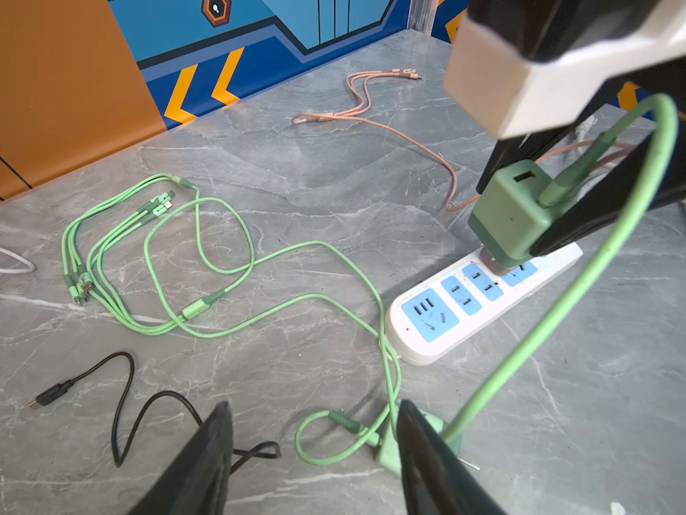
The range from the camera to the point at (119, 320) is 245 millimeters.
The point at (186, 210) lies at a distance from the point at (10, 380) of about 208 millimeters.
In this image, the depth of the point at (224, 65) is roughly 452 millimeters.
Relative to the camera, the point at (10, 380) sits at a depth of 220 millimeters.
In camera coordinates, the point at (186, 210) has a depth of 329 millimeters.
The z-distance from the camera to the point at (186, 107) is 450 millimeters.
